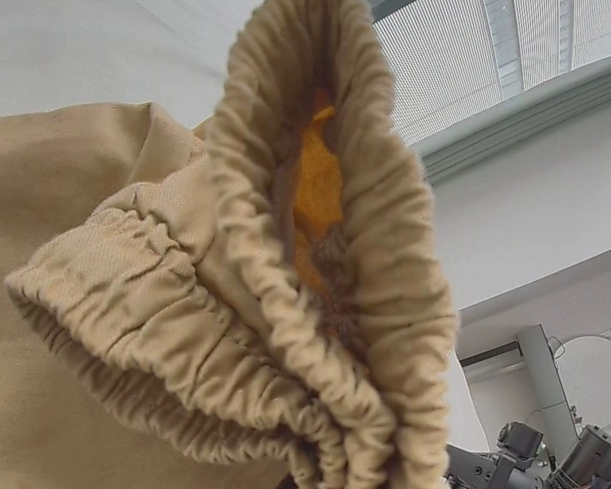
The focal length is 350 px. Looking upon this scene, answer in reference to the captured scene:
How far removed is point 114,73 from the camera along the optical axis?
0.882 ft

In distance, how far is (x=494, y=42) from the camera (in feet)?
4.084

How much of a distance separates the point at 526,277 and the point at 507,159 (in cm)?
66.8

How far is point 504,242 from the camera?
167.3 cm

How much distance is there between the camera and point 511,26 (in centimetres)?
117.1

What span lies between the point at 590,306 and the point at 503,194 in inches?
41.19

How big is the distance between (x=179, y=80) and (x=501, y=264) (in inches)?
70.96

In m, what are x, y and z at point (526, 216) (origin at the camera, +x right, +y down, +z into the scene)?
(1.178, -0.174, 1.626)

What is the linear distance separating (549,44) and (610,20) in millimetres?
371

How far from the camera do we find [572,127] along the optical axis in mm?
1528

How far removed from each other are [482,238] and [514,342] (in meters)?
0.813

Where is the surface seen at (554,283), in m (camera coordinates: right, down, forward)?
(1.438, 0.203, 1.678)

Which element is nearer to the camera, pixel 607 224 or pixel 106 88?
pixel 106 88

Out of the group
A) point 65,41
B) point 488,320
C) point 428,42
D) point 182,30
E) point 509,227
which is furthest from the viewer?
point 488,320

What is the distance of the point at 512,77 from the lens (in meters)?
1.420

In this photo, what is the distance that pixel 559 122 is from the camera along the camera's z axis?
1.548 m

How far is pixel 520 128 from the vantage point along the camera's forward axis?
157.0cm

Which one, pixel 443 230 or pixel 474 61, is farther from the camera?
pixel 443 230

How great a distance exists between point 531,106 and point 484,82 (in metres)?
0.291

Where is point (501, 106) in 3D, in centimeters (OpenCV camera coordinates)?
(94.3, -70.1, 148.0)

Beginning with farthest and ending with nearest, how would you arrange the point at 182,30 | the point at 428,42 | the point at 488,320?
the point at 488,320, the point at 428,42, the point at 182,30

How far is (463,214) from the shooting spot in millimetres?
1809
